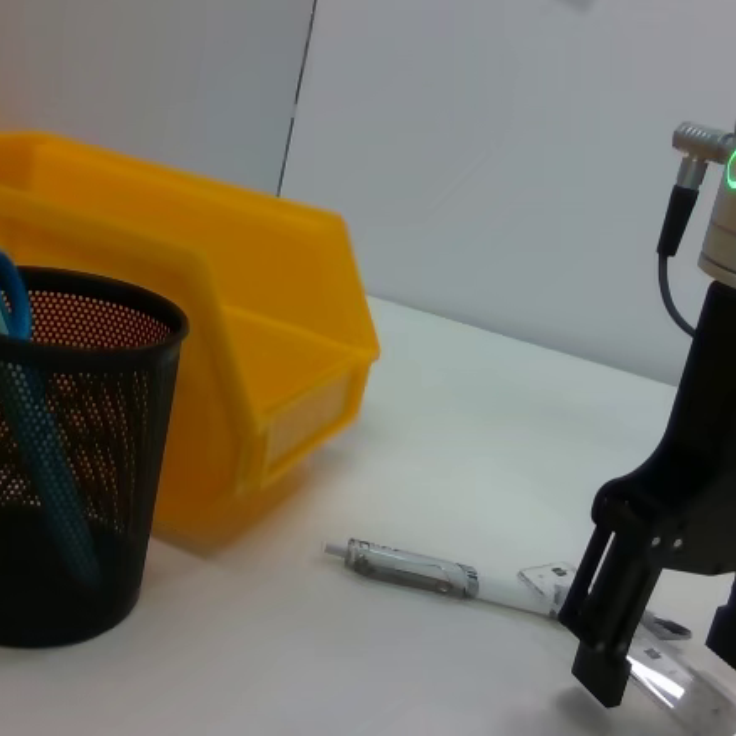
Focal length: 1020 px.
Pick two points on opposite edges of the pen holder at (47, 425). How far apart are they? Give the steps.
Real span ≈ 13.0 cm
Edges: (37, 645), (60, 271)
Span in pixels = √((60 − 37)² + (645 − 271)²) = 375 px
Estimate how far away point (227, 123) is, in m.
0.75
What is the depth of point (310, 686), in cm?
33.9
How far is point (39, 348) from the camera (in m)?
0.30
